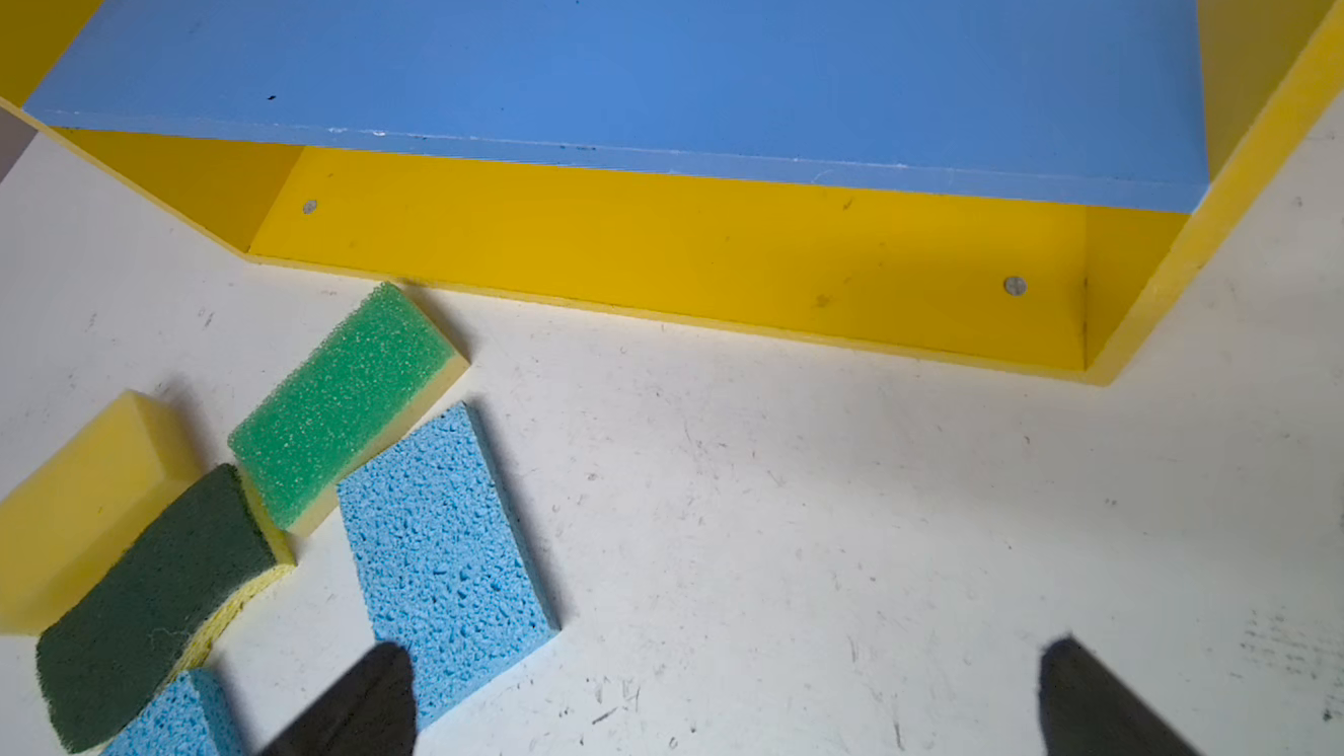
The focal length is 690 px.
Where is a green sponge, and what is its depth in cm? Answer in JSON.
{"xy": [381, 367], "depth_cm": 36.6}
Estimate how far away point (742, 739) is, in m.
0.27
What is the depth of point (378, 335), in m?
0.38
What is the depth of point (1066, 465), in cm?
29.3
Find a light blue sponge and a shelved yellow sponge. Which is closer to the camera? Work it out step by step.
Light blue sponge: pixel (442, 570), depth ≈ 31.6 cm
Shelved yellow sponge: pixel (51, 540), depth ≈ 35.3 cm
Comparison: 31.6 < 35.3
Closer to the camera: light blue sponge
